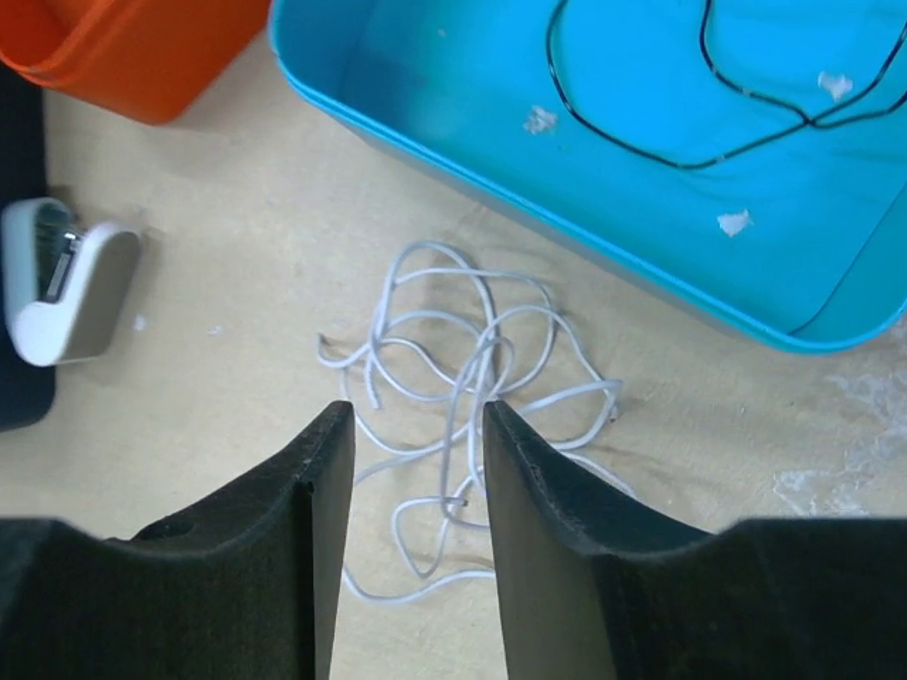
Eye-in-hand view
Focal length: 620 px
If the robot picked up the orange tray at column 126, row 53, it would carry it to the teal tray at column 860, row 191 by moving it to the right in the frame.
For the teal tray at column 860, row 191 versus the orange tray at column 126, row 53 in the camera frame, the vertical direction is down.
